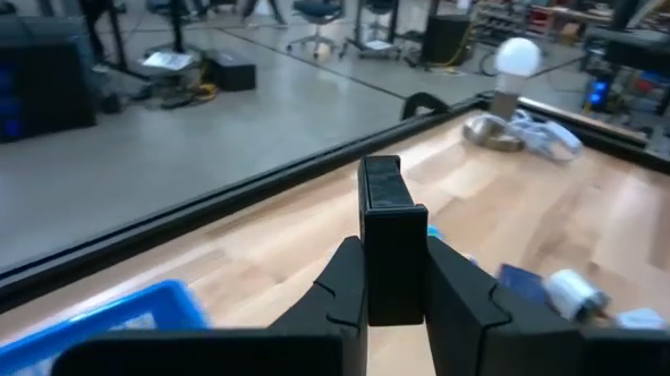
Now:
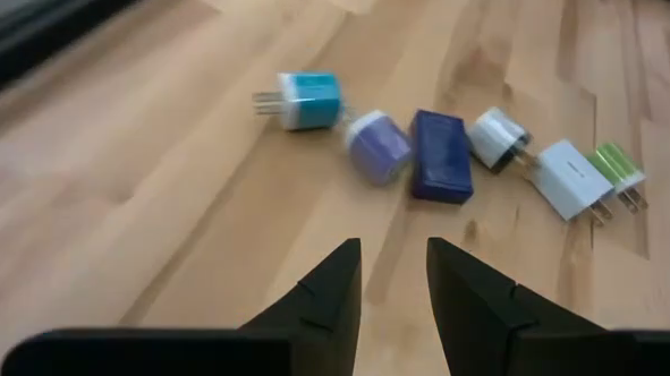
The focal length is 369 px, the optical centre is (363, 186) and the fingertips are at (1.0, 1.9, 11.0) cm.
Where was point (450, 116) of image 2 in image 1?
[532, 273]
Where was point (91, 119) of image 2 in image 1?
[272, 235]
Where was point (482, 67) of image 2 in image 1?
[567, 247]
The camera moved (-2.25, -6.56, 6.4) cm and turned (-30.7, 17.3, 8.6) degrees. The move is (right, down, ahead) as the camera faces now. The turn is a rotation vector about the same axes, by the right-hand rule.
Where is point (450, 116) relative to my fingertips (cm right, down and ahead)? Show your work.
Same point in image 1: (532, 273)
Lens distortion: small
With the camera's turn undone = (532, 273) rotated by (30.7, -17.3, -8.6) degrees = (407, 53)
Disparity in y = 53 - 116 = -63 px
Pixels from centre = 53 - 186 = -133 px
Depth = (focal length × move down - pixels from centre × move ahead) / disparity = (369 × (-6.56) - (-133) × 6.4) / (-63) = (-2420.64 - (-851.2)) / (-63) = -1569.44 / (-63) = 24.9 cm
Right of the camera = (x - centre x) × depth / focal length = (450 - 363) × 24.9 / 369 = 5.9 cm
Down from the camera = (y - centre y) × depth / focal length = (116 - 186) × 24.9 / 369 = -4.7 cm
Offset = (right, down, depth) - fingertips = (5.9, -4.7, 24.9) - (1.0, 1.9, 11.0) = (4.9, -6.6, 13.9) cm
If I closed now, would that point be between the fingertips? no
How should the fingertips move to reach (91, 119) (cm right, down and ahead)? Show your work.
Same point in image 1: (272, 235)
Lens distortion: small
With the camera's turn undone = (272, 235) rotated by (30.7, -17.3, -8.6) degrees = (119, 47)
Disparity in y = 47 - 119 = -72 px
Pixels from centre = 47 - 186 = -139 px
Depth = (focal length × move down - pixels from centre × move ahead) / disparity = (369 × (-6.56) - (-139) × 6.4) / (-72) = (-2420.64 - (-889.6)) / (-72) = -1531.04 / (-72) = 21.3 cm
Right of the camera ≈ -16.0 cm
Down from the camera ≈ -3.9 cm
Offset = (right, down, depth) - fingertips = (-16.0, -3.9, 21.3) - (1.0, 1.9, 11.0) = (-17.0, -5.8, 10.3) cm
If I closed now, would that point be between the fingertips? no
